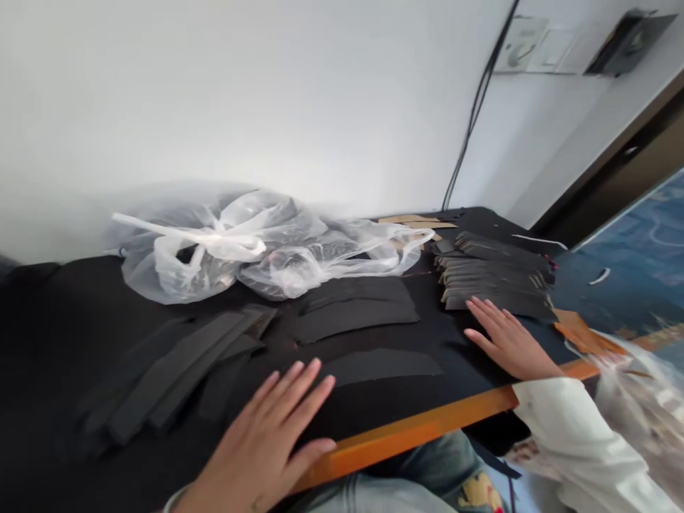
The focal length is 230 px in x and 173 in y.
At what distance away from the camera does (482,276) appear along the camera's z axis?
0.471 metres

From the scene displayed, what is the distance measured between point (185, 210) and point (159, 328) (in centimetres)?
27.2

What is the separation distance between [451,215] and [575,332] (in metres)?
0.506

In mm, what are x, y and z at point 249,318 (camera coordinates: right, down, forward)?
(-145, 130, 362)

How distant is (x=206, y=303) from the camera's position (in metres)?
0.461

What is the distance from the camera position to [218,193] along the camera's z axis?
0.431 meters

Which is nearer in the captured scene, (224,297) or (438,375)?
(438,375)

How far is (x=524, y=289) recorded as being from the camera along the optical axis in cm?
44.8

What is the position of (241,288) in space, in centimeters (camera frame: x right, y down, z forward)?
(-21.1, 8.9, 48.4)

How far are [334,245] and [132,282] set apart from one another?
36.7 centimetres

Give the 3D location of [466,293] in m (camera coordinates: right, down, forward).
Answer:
(0.241, 0.095, 0.433)

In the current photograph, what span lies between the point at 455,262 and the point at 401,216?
0.312m

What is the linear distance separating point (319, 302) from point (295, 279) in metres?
0.076

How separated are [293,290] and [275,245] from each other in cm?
13.8

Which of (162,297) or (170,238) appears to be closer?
(170,238)

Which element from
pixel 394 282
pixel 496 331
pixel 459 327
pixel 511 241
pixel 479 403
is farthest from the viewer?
pixel 511 241

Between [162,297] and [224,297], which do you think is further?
[224,297]

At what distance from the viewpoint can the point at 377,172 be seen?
61.9 cm

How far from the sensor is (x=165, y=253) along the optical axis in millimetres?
349

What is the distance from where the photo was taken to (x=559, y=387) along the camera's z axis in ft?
0.903

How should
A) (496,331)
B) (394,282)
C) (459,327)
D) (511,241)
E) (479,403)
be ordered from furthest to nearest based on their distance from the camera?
(511,241) > (394,282) > (459,327) > (496,331) > (479,403)

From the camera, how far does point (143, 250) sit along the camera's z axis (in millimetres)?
389

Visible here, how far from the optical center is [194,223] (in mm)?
399
